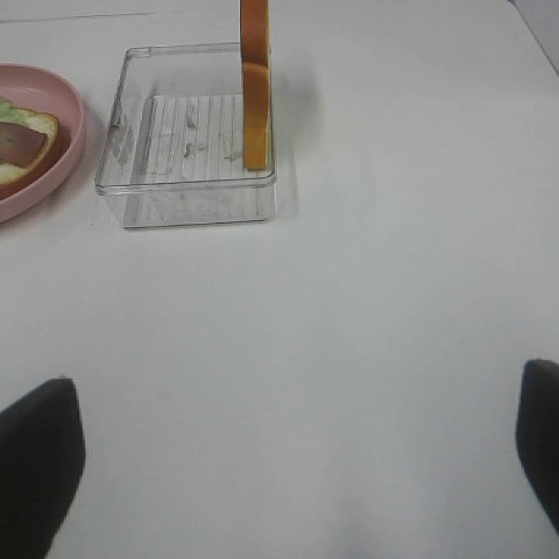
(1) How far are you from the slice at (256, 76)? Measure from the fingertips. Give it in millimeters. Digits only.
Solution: 346
